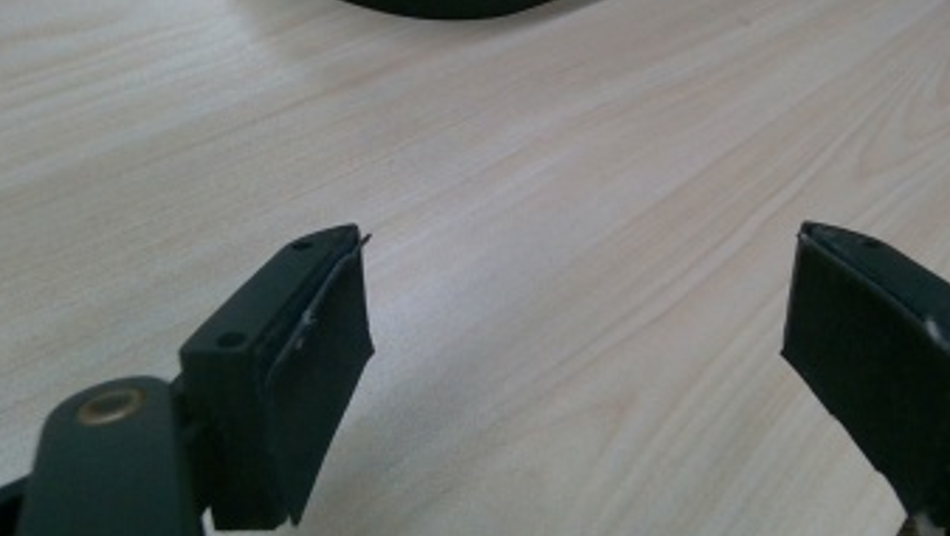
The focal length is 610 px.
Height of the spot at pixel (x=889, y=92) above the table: 0 mm
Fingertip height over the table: 49 mm
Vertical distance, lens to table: 143 mm
